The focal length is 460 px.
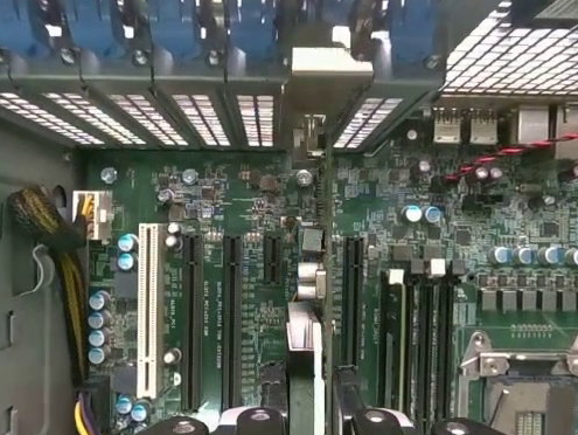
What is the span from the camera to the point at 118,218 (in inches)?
9.21

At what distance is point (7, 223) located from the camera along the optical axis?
17.4 cm

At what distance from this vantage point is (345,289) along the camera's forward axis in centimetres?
23.5

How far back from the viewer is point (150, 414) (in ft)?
0.75

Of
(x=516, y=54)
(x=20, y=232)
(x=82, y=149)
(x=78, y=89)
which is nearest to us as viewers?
(x=78, y=89)

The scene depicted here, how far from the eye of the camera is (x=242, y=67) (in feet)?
0.43

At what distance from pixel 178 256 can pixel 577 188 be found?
21.1 cm

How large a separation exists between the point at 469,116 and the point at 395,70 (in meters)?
0.11

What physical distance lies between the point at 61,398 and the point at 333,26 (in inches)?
8.19

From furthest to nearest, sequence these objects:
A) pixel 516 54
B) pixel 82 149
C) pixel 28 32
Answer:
pixel 82 149, pixel 516 54, pixel 28 32

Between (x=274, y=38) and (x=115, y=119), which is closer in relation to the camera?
(x=274, y=38)

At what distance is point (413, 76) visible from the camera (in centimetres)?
13.3

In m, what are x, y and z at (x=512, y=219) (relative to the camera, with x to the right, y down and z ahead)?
(0.116, 0.001, 0.242)

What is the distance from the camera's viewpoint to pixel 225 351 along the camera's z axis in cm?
23.1

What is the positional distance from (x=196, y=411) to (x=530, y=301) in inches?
7.05

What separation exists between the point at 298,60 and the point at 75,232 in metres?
0.11

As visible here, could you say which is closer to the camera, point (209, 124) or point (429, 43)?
point (429, 43)

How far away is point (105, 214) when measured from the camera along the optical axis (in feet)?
0.71

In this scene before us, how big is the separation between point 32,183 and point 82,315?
0.234 feet

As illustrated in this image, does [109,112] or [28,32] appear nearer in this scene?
[28,32]

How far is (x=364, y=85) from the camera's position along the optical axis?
0.450 ft

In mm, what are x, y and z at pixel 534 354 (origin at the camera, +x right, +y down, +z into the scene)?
(126, 71, 235)

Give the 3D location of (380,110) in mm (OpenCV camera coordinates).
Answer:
(31, -36, 160)
